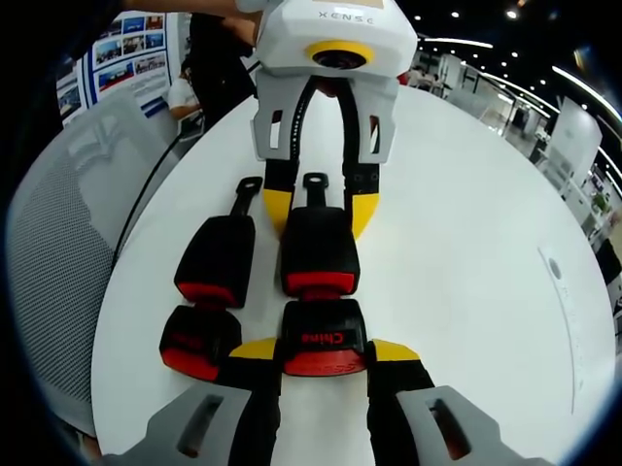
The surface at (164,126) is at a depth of 126.5 centimetres.
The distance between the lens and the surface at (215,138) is 33.3 centimetres.
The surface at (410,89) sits 90.6 centimetres from the camera.
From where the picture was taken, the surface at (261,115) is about 11.0 centimetres away.
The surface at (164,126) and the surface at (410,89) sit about 198.6 centimetres from each other.
